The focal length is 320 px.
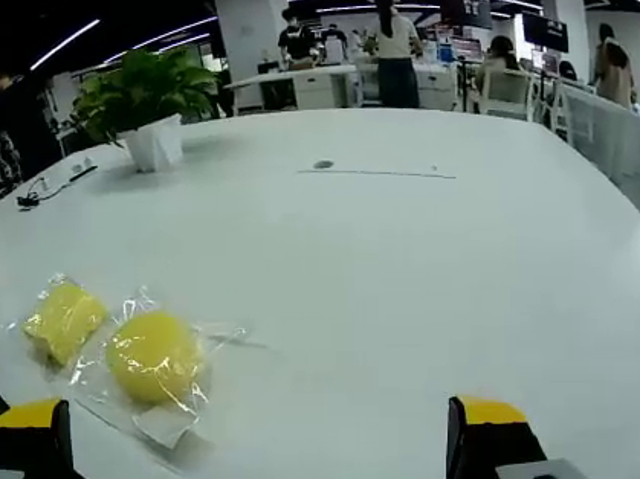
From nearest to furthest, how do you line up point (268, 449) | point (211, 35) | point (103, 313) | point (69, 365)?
point (268, 449), point (69, 365), point (103, 313), point (211, 35)

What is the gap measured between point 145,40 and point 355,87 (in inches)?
177.79

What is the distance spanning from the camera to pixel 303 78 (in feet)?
9.51

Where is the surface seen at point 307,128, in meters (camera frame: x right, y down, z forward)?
(-0.026, -0.309, 0.864)

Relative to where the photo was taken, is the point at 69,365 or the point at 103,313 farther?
the point at 103,313

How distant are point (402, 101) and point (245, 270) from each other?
2608 millimetres

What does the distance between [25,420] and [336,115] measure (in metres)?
1.04

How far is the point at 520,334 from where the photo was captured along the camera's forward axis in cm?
24.5

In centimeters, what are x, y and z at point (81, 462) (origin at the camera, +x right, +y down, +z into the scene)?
(-18.0, 17.9, 15.5)

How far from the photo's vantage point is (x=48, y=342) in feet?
0.76

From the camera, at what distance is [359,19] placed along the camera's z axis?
18.530 ft

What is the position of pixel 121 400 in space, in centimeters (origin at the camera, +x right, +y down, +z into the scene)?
(-16.5, 13.9, 21.1)

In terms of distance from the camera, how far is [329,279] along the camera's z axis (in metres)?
0.33

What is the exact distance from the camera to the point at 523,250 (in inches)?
13.49

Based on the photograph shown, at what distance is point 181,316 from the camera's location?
0.30m

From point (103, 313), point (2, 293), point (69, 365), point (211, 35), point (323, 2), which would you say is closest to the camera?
point (69, 365)

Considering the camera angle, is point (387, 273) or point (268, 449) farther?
point (387, 273)

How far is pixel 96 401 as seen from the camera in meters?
0.21

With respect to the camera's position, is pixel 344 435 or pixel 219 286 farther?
pixel 219 286

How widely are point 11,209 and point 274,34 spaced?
16.735 ft

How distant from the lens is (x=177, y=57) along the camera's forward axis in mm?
656

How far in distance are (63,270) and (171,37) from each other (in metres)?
6.33

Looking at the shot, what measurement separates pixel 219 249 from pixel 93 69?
6228 millimetres
